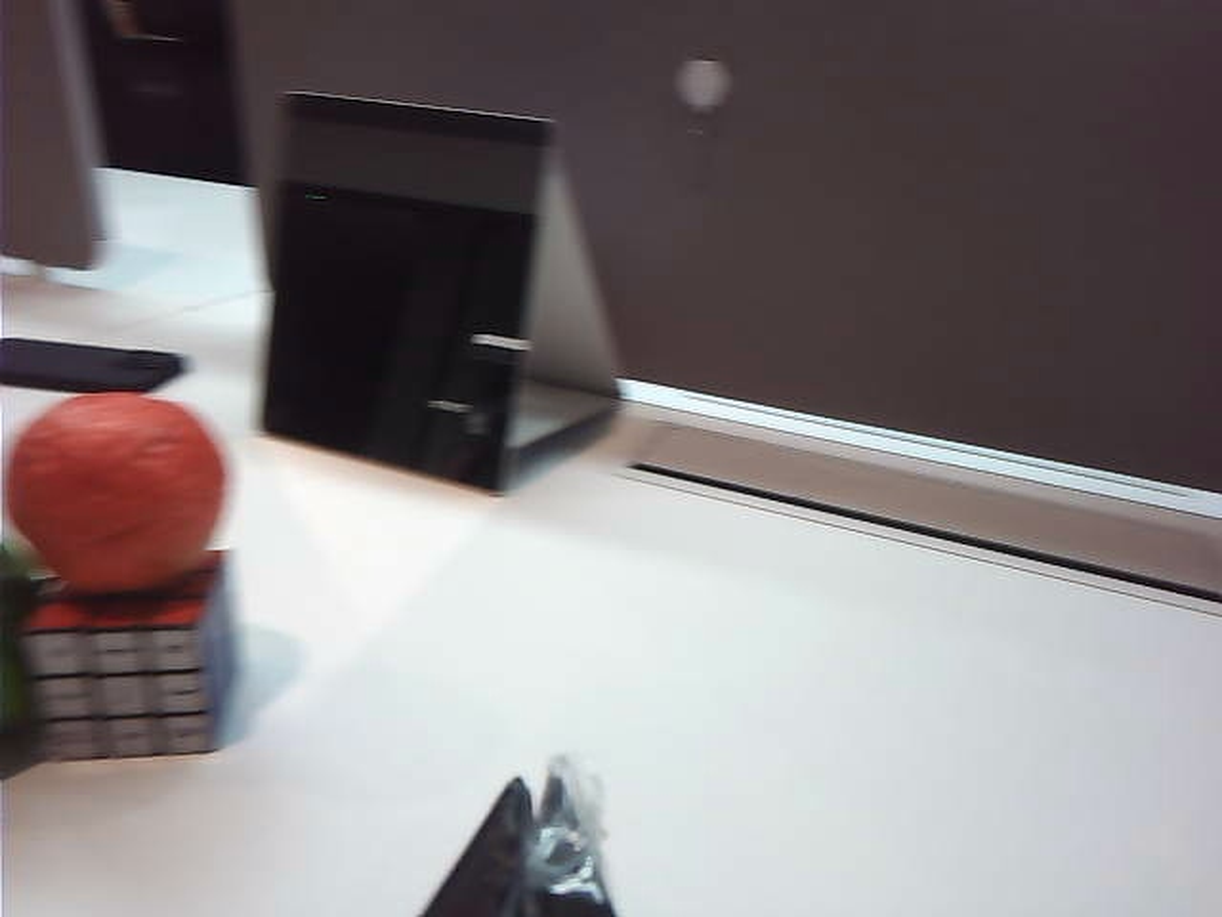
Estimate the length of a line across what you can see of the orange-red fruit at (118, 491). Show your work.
Actual span ≈ 6.9 cm
Edges: (111, 394), (125, 588)
Span in pixels = √((125 − 111)² + (588 − 394)²) = 195 px
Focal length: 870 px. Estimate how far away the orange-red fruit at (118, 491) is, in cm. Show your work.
Depth = focal length × actual span ÷ span in pixels = 870 × 6.9 ÷ 195 = 30.8 cm
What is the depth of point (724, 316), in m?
0.69
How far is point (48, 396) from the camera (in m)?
0.64
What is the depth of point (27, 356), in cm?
68.6
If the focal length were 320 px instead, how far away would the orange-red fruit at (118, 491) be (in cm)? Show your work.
Depth = focal length × actual span ÷ span in pixels = 320 × 6.9 ÷ 195 = 11.3 cm
